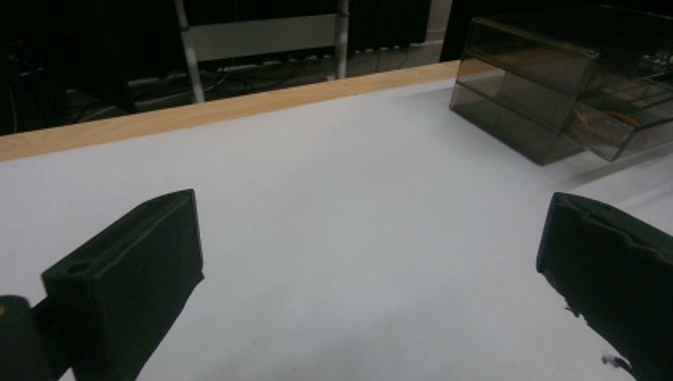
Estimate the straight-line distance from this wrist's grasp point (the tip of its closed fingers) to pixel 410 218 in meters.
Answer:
0.159

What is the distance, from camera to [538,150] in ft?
1.063

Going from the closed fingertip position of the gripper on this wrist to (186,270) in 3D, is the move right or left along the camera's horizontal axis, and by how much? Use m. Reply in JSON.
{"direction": "left", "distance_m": 0.044}

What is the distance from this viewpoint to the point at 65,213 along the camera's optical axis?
0.255 metres

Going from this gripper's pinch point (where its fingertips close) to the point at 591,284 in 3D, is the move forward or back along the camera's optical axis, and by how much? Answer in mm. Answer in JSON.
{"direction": "back", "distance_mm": 36}

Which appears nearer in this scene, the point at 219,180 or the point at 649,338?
the point at 649,338

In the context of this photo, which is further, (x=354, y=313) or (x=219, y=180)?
(x=219, y=180)

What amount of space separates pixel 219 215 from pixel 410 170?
168 mm

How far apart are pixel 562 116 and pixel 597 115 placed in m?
0.039

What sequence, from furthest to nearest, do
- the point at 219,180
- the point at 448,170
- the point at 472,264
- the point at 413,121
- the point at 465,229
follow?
1. the point at 413,121
2. the point at 448,170
3. the point at 219,180
4. the point at 465,229
5. the point at 472,264

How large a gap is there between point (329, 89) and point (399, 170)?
0.696 feet

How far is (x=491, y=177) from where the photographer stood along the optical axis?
1.018ft

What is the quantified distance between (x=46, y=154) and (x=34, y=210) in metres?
0.084

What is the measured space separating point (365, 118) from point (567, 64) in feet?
0.628

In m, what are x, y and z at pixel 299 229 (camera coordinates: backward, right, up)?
(-0.252, -0.027, -0.028)

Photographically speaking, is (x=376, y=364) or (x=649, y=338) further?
(x=376, y=364)

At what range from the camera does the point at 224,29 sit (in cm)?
157.8

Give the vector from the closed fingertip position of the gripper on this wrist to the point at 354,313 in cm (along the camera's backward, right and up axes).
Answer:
(-8.7, 0.1, -6.4)

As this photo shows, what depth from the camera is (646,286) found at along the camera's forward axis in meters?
0.066

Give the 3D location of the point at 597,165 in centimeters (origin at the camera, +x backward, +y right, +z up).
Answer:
(-33.3, 25.4, 2.5)

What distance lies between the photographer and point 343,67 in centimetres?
183.7

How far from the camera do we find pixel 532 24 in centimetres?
33.2

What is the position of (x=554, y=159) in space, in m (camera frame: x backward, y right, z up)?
(-0.330, 0.210, 0.030)

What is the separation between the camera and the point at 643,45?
0.957 feet

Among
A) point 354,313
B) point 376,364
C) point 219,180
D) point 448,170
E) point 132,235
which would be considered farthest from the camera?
point 448,170

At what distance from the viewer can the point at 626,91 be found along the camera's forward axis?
321mm

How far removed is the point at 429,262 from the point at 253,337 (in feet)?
0.397
